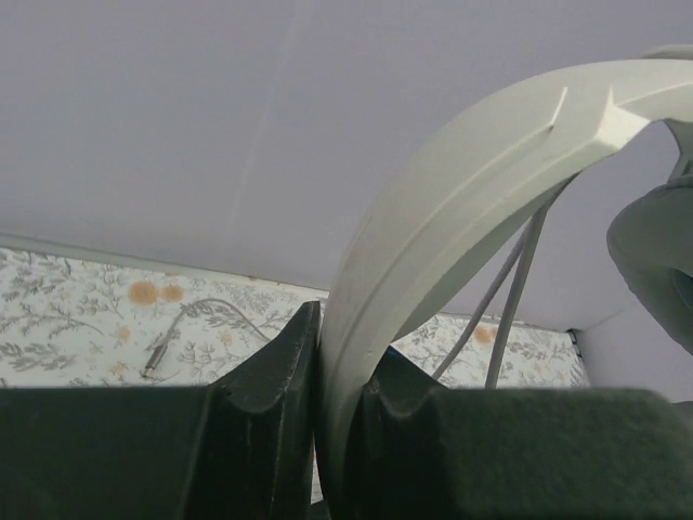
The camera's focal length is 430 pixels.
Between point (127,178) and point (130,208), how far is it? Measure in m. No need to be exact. 0.06
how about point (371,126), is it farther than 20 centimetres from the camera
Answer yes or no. Yes
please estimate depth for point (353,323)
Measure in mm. 89
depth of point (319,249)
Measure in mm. 670
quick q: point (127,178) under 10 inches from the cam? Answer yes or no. No
